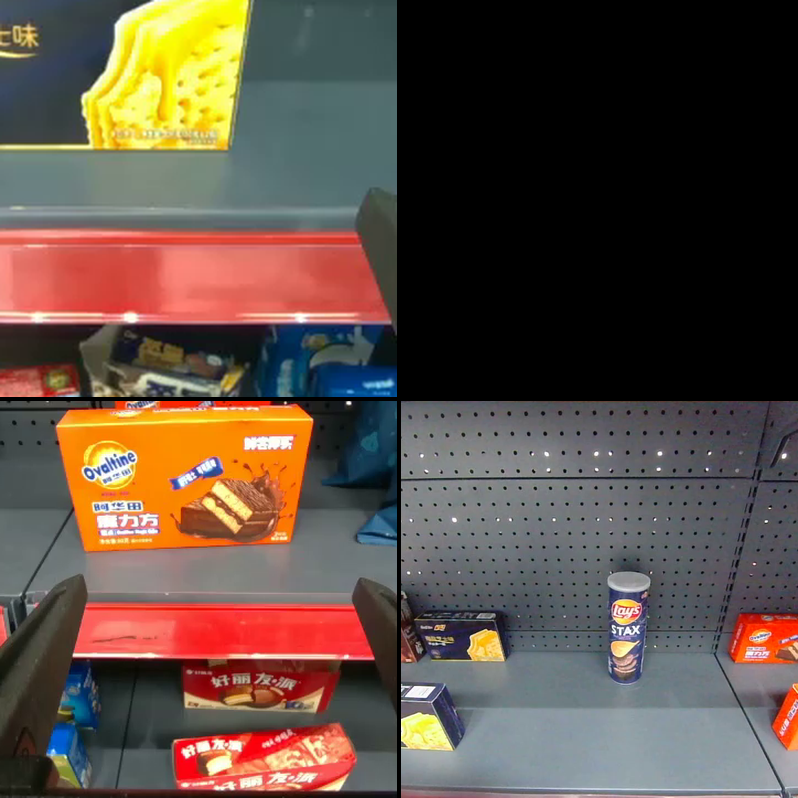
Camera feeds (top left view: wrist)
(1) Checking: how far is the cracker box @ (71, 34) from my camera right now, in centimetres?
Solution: Looks like 27.0cm.
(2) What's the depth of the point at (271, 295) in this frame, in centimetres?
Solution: The depth is 27.1cm.
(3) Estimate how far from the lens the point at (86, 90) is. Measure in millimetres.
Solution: It's roughly 286mm from the lens.
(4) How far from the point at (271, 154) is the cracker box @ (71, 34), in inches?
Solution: Just about 4.5in.
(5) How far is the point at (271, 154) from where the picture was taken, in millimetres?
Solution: It's 320mm away.
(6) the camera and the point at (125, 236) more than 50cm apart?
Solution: no
